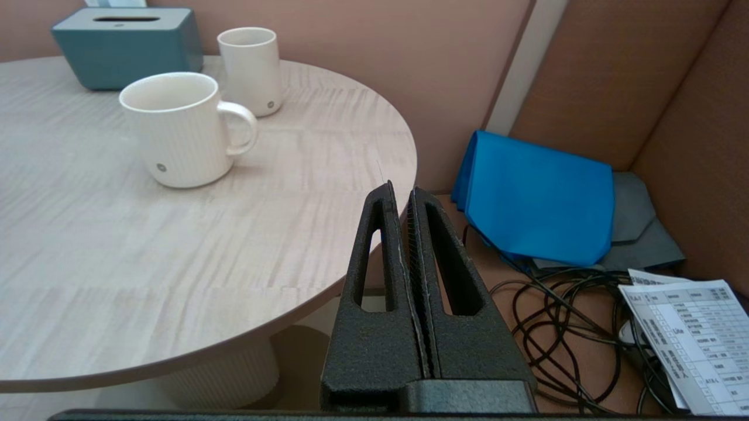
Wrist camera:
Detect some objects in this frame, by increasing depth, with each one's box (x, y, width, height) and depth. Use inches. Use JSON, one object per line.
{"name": "white ribbed mug", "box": [119, 73, 138, 115], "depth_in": 14.9}
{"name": "teal tissue box", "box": [51, 8, 152, 82], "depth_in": 21.1}
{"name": "black cable", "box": [489, 247, 185, 167], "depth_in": 23.2}
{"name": "blue bag", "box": [451, 131, 163, 136], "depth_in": 28.7}

